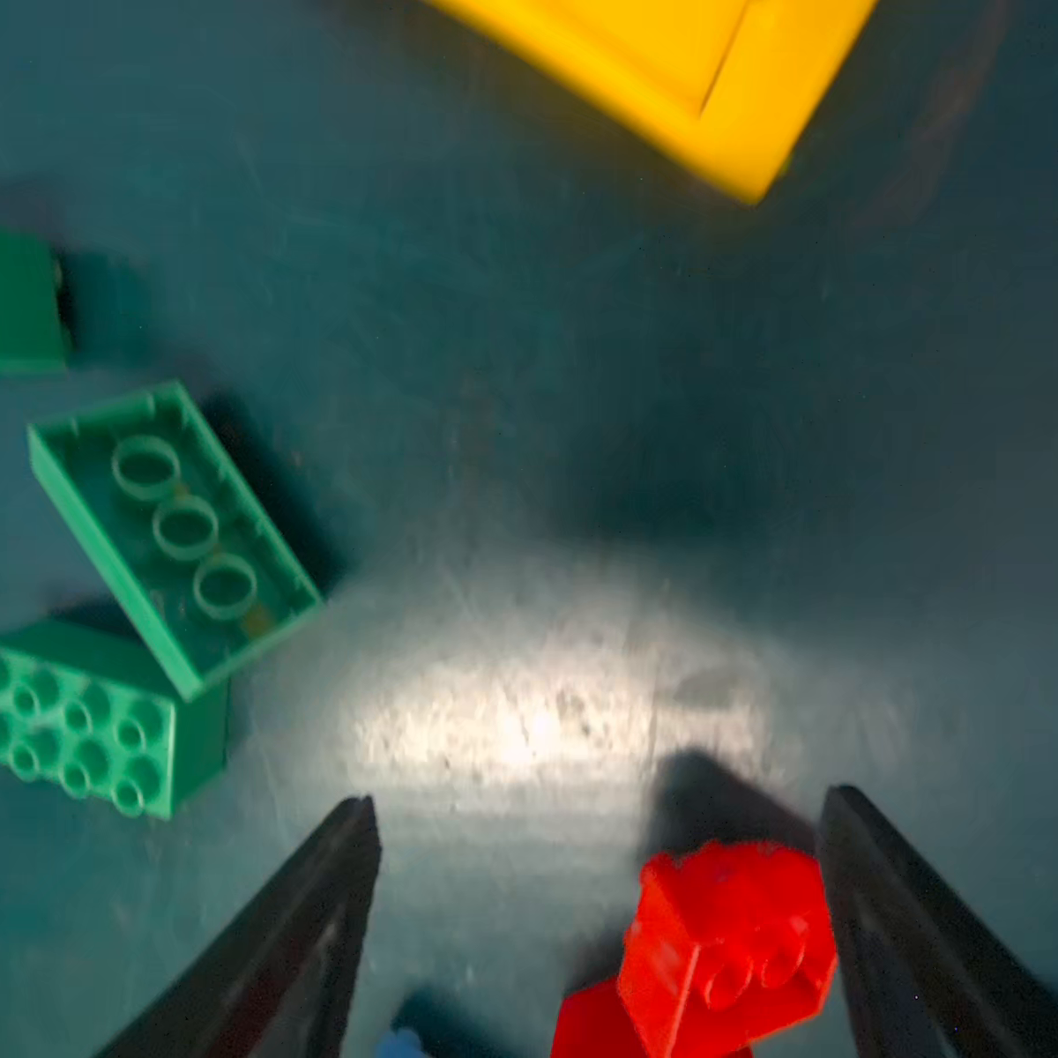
With x growing to the right, is centre_x minus the red lego at pixel 728,964's x greater than zero? no
If a strip of tape covers one side edge of the picture far enough to hide the green brick at pixel 212,585 but not the red lego at pixel 728,964, which edge is it on: left or right? left
